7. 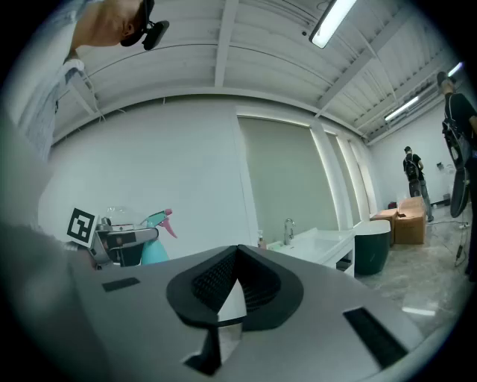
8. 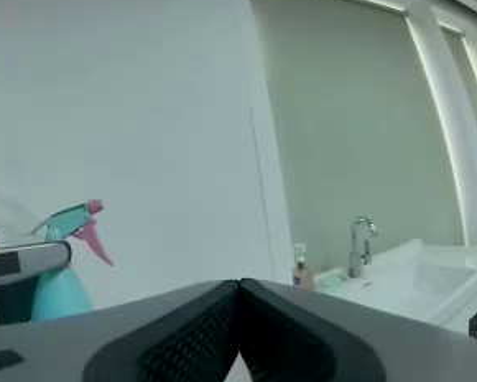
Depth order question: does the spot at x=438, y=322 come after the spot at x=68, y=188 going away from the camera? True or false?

false

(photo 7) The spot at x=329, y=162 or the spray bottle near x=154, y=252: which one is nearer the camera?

the spray bottle near x=154, y=252

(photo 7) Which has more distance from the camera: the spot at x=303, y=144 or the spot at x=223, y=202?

the spot at x=303, y=144

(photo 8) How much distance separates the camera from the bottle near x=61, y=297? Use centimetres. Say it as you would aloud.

twenty-one centimetres

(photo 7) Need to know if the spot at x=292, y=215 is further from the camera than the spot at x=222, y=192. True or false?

true

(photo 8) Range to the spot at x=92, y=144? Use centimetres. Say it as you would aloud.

eighty-six centimetres

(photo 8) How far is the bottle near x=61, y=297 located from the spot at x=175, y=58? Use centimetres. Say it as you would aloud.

one hundred two centimetres

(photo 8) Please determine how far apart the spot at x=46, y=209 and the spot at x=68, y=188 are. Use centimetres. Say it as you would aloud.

twelve centimetres

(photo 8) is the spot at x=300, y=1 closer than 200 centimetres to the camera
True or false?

true

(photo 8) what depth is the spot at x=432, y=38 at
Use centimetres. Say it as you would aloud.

one hundred fifty-five centimetres

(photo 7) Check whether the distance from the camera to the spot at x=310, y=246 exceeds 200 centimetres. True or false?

false

